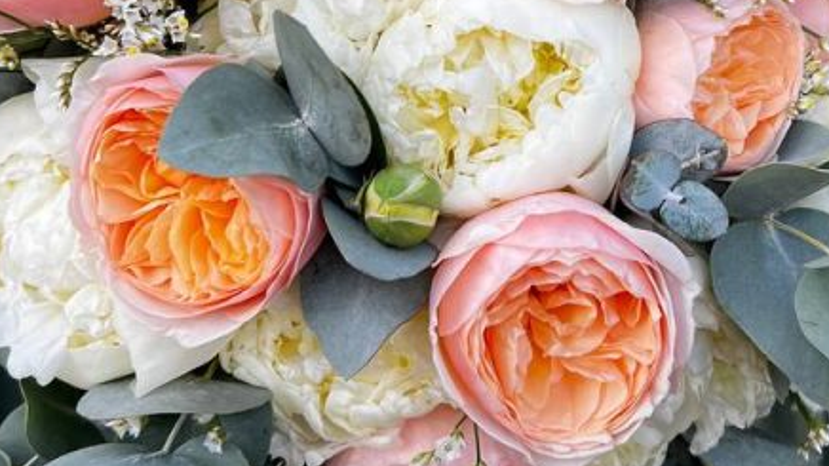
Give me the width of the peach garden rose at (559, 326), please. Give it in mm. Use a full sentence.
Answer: The real-world width of the peach garden rose at (559, 326) is close to 81 millimetres.
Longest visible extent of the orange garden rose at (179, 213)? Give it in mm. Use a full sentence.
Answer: The estimate for the length of the orange garden rose at (179, 213) is 86 millimetres.
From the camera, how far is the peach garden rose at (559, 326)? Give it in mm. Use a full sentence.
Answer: As far as I can tell, the peach garden rose at (559, 326) is 522 millimetres from the camera.
